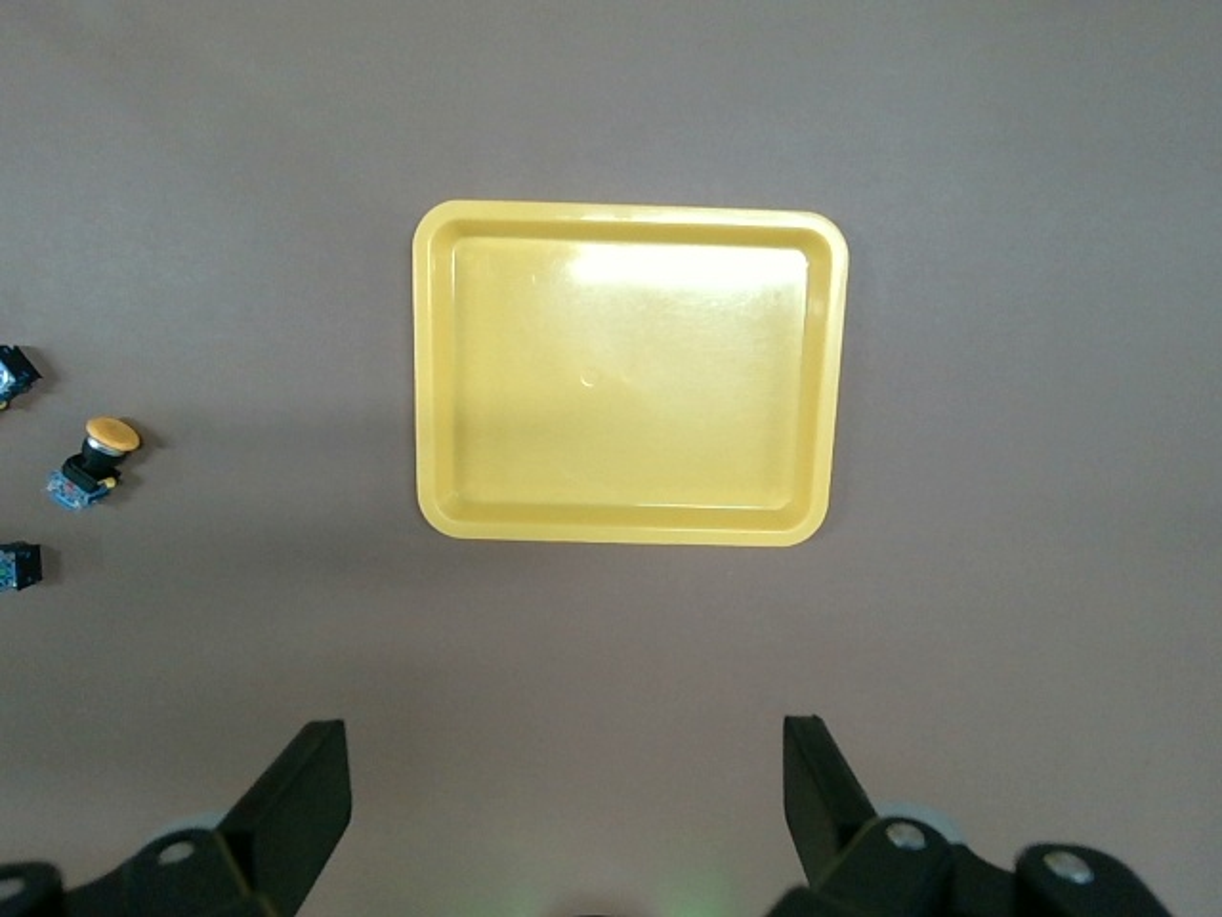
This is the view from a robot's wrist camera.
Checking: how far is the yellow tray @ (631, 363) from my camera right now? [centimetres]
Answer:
Around 60.4 cm.
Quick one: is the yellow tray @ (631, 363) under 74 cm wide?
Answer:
yes
